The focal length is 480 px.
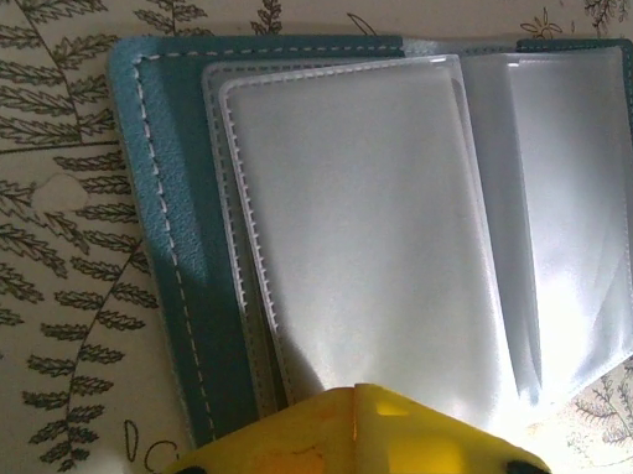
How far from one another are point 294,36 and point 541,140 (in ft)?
0.235

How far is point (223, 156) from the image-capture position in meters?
0.085

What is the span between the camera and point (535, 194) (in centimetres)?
12.2

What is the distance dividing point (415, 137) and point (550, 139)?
4.7cm

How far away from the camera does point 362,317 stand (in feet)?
0.324

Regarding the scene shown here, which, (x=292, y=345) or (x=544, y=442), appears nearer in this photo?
(x=292, y=345)

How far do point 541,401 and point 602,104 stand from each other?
8.8cm

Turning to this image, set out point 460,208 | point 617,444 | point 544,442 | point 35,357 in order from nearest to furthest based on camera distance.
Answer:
1. point 35,357
2. point 460,208
3. point 544,442
4. point 617,444

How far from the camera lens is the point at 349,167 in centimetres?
9.6

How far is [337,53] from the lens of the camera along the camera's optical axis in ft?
0.314

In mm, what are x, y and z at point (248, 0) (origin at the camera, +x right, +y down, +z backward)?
(-13, -45, -91)

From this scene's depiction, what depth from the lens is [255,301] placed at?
0.290ft

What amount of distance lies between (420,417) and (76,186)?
65mm

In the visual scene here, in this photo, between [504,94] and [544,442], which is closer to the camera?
[504,94]

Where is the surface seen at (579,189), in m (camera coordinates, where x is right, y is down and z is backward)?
(0.075, -0.013, -0.132)

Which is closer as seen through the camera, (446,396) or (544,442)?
(446,396)

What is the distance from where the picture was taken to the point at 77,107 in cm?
7.8

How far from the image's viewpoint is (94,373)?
7.9cm

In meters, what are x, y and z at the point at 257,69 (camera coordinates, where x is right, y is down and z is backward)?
(-0.011, -0.030, -0.087)

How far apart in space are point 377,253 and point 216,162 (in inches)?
1.47

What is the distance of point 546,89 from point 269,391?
10.2 cm

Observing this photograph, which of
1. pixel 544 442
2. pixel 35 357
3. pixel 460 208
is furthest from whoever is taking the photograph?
pixel 544 442

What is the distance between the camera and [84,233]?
78mm
